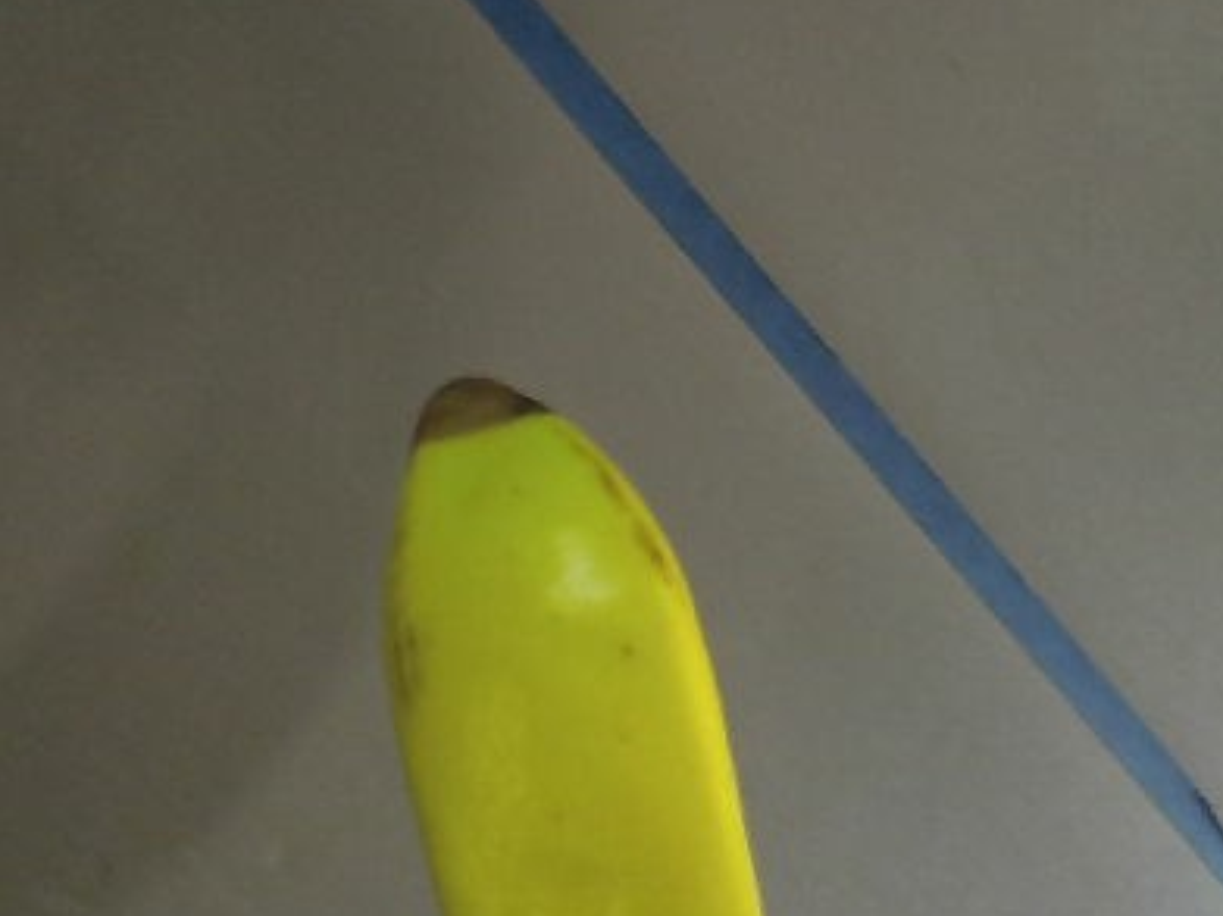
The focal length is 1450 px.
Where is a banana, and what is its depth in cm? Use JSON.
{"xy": [555, 689], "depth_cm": 13.9}
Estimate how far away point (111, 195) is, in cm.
24.2
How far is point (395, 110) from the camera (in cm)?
25.7
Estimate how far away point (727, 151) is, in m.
0.279
